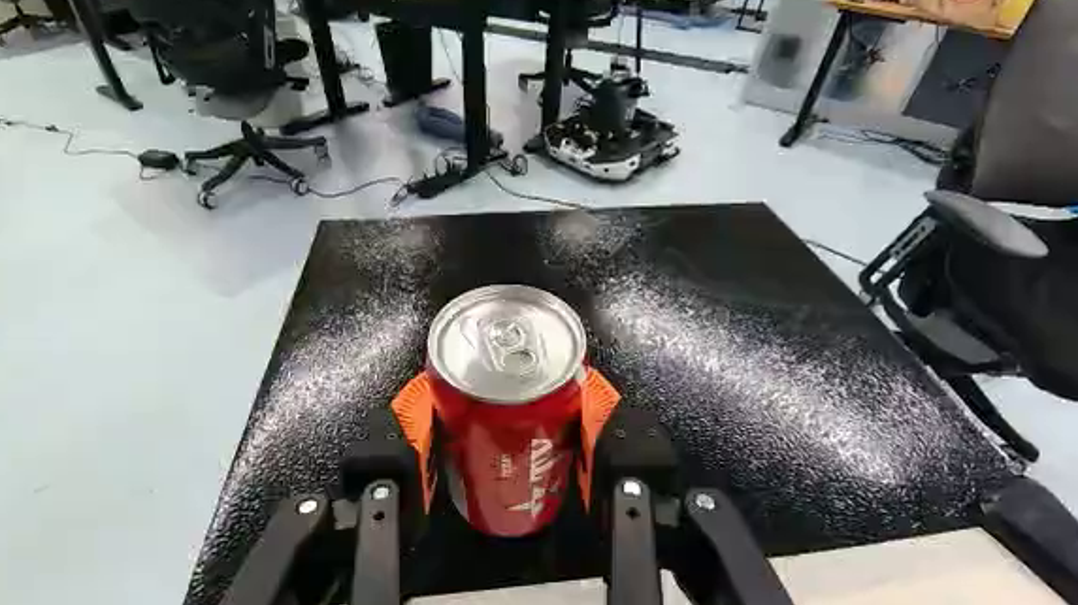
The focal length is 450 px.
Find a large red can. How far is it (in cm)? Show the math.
Pixel: (504, 343)
Edge pixels: (438, 410), (579, 410)
Size in the image = 579 - 438 = 141 px
Physical size ≈ 4.9 cm
Distance from the camera = focal length × physical size / size in the image = 450 × 4.9 / 141 = 15.6 cm
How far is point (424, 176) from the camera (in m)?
2.070
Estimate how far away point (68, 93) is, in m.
3.083
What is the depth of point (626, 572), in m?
0.104
